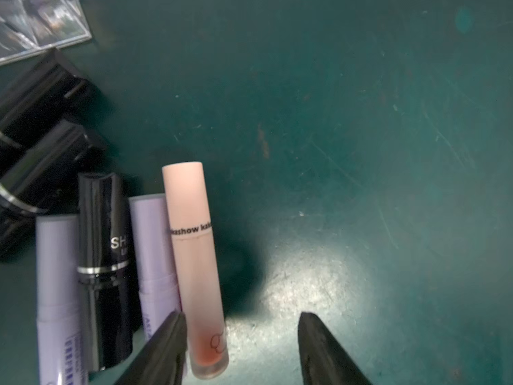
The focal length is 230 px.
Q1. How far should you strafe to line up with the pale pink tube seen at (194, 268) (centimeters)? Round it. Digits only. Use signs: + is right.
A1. -2

